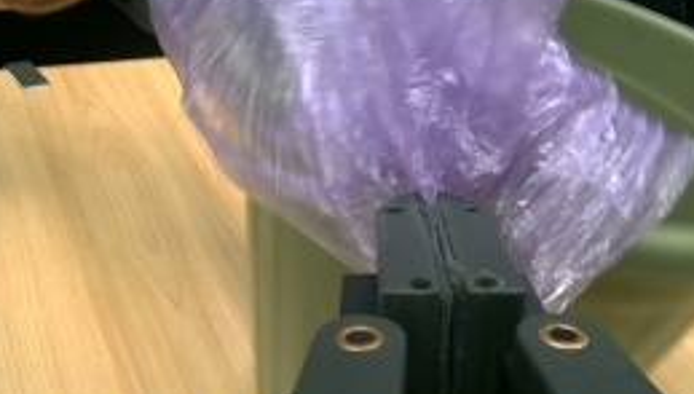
How far back from the lens is the bag at (387, 62), in cm?
Answer: 13.7
Would you say the spot at pixel (633, 20) lies more than 10 cm from where the camera is? (yes/no)
Answer: yes
Roughly how far is the spot at pixel (373, 379) from the bag at (387, 62) in the actual scene, in cm?
Answer: 9.2
If I'm looking through this camera, how far away is the spot at pixel (365, 116), in cm?
Answer: 12.8
Is the spot at pixel (108, 124) or is the spot at pixel (373, 379) the farther one from the camera?
Answer: spot at pixel (108, 124)
Taking 20 cm as the threshold, is the spot at pixel (432, 79) beyond it from the camera? (yes/no)
Answer: no
What is the Euclidean distance between the spot at pixel (221, 97) and the spot at pixel (432, 79), in cm?
Answer: 5.3
